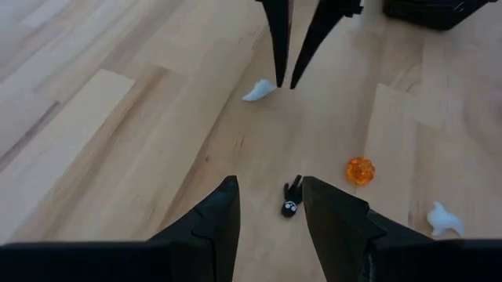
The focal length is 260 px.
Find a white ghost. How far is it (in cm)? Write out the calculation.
Position in the image: (443, 220)
Endpoints: (427, 218), (459, 218)
Apparent size = 459 - 427 = 32 px
True size ≈ 2.7 cm
Depth = focal length × true size / apparent size = 260 × 2.7 / 32 = 21.9 cm
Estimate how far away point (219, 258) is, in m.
0.065
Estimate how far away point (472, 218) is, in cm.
21.4
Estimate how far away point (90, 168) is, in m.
0.211
